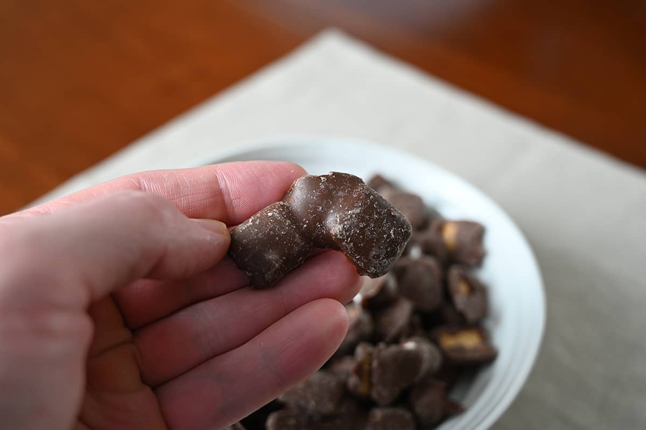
The z-distance from the camera to the chocolate piece with visible cracker at (464,345) is 31.7cm.
In this photo, of the point at (317,285) and the point at (71,295), the more distant one is the point at (317,285).
Measured from the camera, the farther of the chocolate covered snack piece at (320,227) and the point at (18,242) is the chocolate covered snack piece at (320,227).
The range from the camera to the point at (549,345) is 34.8cm.
A string stretched from the point at (549,345) to the point at (317,285) would measure 12.5cm.
Measured point to point, the chocolate covered snack piece at (320,227) and the chocolate piece with visible cracker at (464,345) are 8.4cm apart.
Going straight from the point at (18,242) to the point at (71,295) covers 1.9cm.
